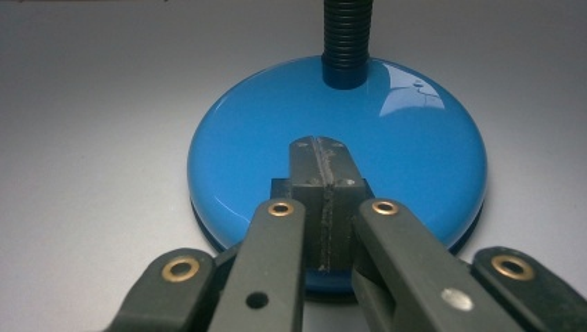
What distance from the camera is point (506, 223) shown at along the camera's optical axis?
130 millimetres

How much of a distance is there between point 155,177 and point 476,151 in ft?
0.522

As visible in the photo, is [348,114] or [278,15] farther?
[278,15]

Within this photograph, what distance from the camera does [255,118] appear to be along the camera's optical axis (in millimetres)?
149

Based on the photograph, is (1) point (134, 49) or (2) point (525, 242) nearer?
(2) point (525, 242)

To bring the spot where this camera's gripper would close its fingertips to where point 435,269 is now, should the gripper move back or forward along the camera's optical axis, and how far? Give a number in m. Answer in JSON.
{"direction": "back", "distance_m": 0.058}

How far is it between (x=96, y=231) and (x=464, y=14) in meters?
0.308

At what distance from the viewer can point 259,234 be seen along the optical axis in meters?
0.064

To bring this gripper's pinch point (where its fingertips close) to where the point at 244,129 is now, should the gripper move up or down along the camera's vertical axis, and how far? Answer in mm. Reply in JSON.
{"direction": "up", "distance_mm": 24}

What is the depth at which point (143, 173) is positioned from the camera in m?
0.168

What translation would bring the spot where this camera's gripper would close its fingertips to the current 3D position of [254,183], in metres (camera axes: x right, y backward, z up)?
(-0.025, -0.012, -0.001)

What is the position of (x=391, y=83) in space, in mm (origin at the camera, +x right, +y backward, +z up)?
(52, -159, 43)

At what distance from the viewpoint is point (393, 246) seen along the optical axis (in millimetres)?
60

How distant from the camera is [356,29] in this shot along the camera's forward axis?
0.138 metres

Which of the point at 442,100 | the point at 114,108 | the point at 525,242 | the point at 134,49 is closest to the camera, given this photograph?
the point at 525,242

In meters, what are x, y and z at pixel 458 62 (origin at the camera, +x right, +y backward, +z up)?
(0.116, -0.208, 0.072)

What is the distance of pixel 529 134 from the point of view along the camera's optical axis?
162 mm

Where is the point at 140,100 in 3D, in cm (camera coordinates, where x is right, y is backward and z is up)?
(-10.9, -21.4, 4.7)

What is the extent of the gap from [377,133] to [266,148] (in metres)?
0.051

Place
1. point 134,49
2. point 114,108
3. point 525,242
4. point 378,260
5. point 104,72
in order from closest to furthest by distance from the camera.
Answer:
point 378,260
point 525,242
point 114,108
point 104,72
point 134,49

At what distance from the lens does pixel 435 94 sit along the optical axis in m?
0.150

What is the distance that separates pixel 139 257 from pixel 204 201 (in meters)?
0.044

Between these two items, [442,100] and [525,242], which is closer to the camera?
[525,242]

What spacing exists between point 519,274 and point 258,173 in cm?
9.3

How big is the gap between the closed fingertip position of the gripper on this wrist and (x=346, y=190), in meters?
0.032

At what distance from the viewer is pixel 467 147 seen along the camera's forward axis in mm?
129

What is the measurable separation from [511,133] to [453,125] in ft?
0.175
